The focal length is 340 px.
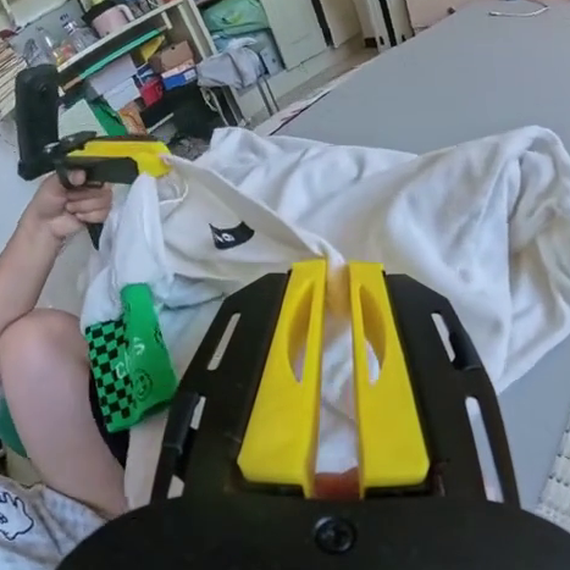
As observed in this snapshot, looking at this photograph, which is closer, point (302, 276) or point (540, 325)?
point (302, 276)

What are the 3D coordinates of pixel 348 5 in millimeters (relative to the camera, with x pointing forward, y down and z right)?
(2373, -2444, 466)

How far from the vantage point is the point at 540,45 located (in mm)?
488

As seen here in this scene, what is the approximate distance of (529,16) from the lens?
2.170ft

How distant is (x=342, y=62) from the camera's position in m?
2.61

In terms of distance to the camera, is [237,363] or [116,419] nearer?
[237,363]

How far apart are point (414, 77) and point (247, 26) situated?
2.28 metres

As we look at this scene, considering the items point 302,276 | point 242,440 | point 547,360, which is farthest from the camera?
point 547,360

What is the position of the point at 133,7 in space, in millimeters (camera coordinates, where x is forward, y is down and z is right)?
(1781, -1832, -1114)

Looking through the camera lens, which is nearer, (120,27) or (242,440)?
(242,440)

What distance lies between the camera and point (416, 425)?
6.4 centimetres

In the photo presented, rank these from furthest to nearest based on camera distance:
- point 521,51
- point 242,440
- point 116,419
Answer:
point 521,51, point 116,419, point 242,440

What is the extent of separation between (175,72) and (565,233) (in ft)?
8.29

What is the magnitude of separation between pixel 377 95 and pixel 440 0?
1.70 m

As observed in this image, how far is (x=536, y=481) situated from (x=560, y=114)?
0.44m

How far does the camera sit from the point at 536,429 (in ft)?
0.53

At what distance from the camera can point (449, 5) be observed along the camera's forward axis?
1.39 metres

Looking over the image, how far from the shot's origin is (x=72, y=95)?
1.88 m

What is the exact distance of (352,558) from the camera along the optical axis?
42mm

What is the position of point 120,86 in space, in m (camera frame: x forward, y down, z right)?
(2.082, -1.373, -1.222)

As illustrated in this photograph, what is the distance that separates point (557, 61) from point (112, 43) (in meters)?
2.44

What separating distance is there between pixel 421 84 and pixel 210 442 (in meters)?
0.63

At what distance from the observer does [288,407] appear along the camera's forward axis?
0.07 m
